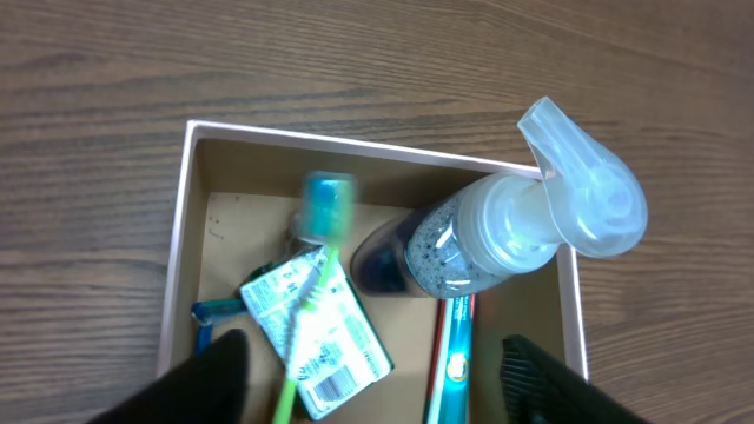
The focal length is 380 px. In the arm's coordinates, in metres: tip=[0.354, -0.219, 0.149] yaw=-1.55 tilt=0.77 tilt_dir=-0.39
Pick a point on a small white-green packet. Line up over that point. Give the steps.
Small white-green packet: pixel (351, 364)
Going straight down, the gripper lands at: (297, 324)
Gap right in the picture ≈ 0.032 m
Gap up in the picture ≈ -0.022 m
Picture right, in the arm's axes = (cos(yaw), sin(yaw)) = (cos(-1.55), sin(-1.55)) = (0.021, -1.000)
Picture up, in the arm's axes = (-sin(yaw), cos(yaw)) = (1.000, 0.021)
Move = gap right × picture right + gap up × picture up = 0.032 × (0.021, -1.000) + (-0.022) × (1.000, 0.021) = (-0.021, -0.032) m
Target = tip + move = (0.354, -0.219) + (-0.021, -0.032) = (0.333, -0.251) m
Length of the move = √((-0.021)² + (-0.032)²) = 0.038 m
Lined up before the move (within 0.02 m)? 0.038 ≥ 0.02, so no
